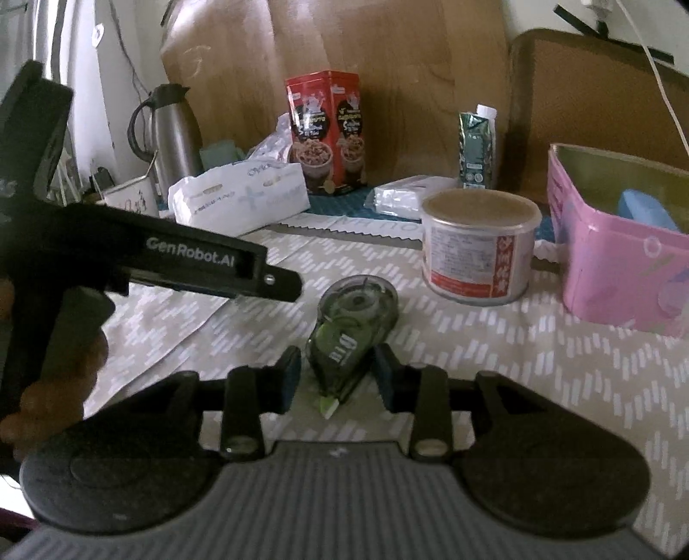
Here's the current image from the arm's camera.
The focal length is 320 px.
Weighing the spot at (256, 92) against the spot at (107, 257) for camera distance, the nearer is the spot at (107, 257).
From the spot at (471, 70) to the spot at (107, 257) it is 49.2 centimetres.
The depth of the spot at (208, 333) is 20.3 centimetres.
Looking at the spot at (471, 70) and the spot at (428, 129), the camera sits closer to the spot at (471, 70).
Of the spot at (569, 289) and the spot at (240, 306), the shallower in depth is the spot at (569, 289).
